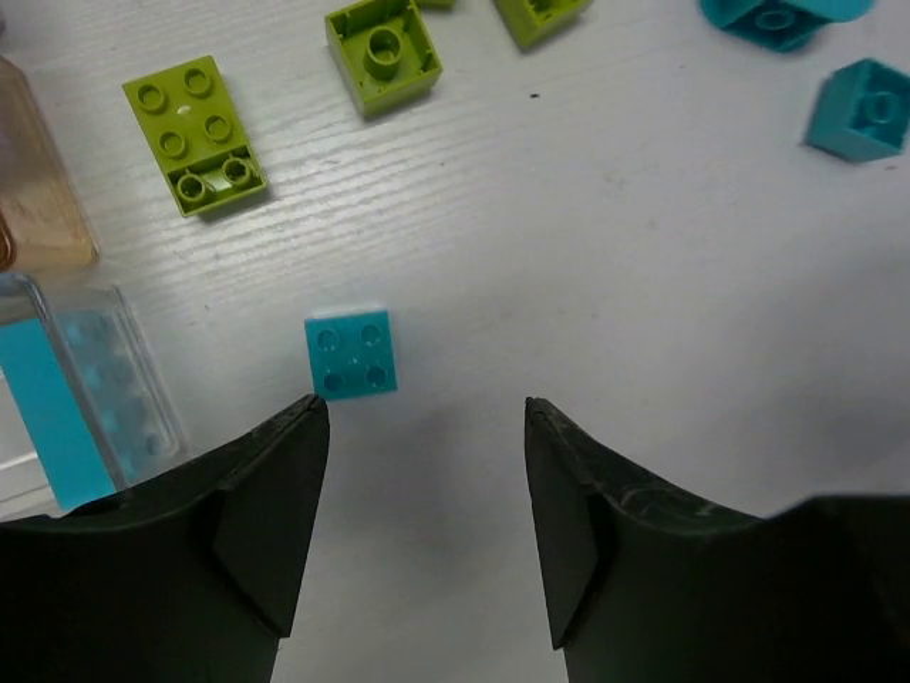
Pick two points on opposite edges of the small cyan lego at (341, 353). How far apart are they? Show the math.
Actual size ≈ 3.1 cm
Edges: (309, 357), (392, 347)
Size in pixels = √((392 − 309)² + (357 − 347)²) = 84 px
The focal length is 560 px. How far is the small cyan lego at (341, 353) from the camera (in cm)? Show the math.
Distance = focal length × actual size / size in pixels = 560 × 3.1 / 84 = 20.7 cm
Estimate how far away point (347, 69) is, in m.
0.196
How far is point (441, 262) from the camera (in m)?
0.232
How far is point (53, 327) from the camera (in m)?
0.151
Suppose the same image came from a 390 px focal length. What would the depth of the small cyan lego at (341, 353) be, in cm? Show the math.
Distance = focal length × actual size / size in pixels = 390 × 3.1 / 84 = 14.4 cm
